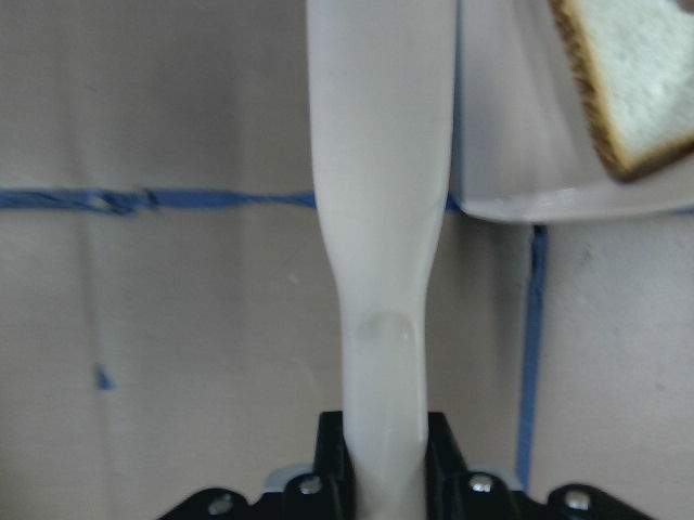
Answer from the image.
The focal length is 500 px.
**The spot at x=592, y=308: how much farther than the spot at x=351, y=440? No need to be exact.**
Something like 16 cm.

**Guess how far the spot at x=549, y=222 is from the lens. No need to be exact.**
The camera is 28 cm from the spot at x=549, y=222.

**What distance separates the spot at x=451, y=233 from the camera? No need to be exact.**
Roughly 28 cm from the viewpoint.

**Please report the distance between the lens and the spot at x=124, y=431. No need to be exact.**
It's roughly 28 cm from the lens.

**Say the depth of the spot at x=621, y=488. No need to be exact.**
31 cm or so.

**camera to the spot at x=62, y=29 distance pls
No need to be exact.**
The spot at x=62, y=29 sits about 24 cm away.

**Determine the distance from the spot at x=351, y=440 to the spot at x=592, y=308. No need to be exact.**
Just about 21 cm.

